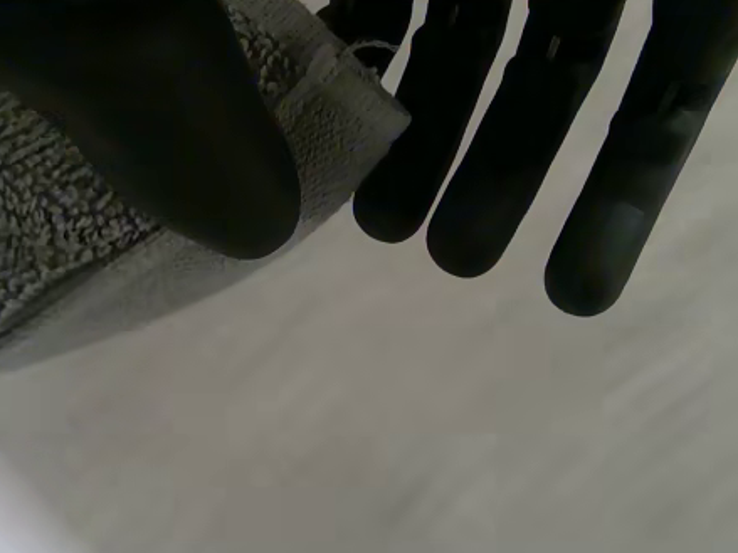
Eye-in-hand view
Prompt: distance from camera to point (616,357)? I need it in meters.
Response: 0.625 meters

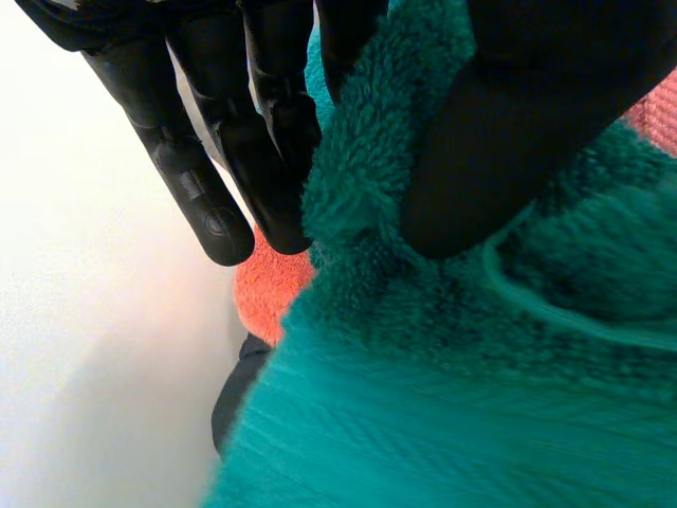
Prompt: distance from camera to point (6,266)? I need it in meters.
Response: 0.379 meters

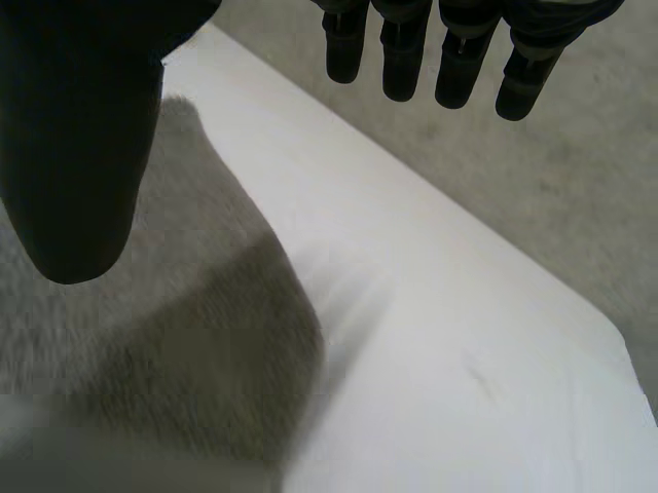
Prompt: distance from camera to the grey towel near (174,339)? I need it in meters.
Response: 0.249 meters

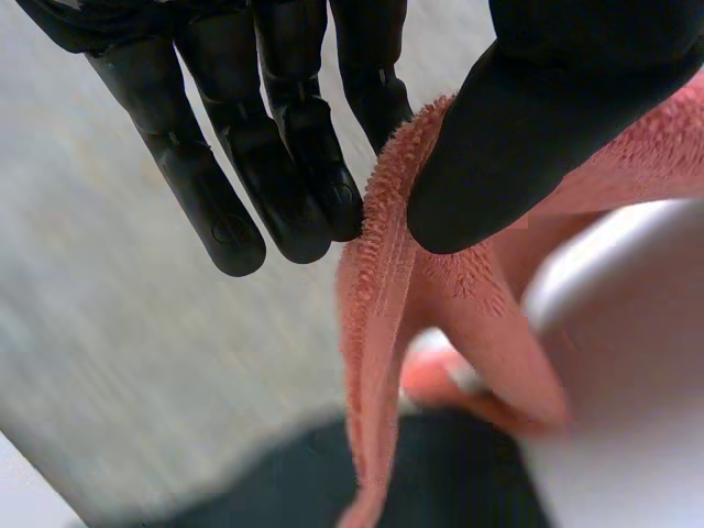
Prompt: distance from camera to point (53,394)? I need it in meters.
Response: 0.519 meters

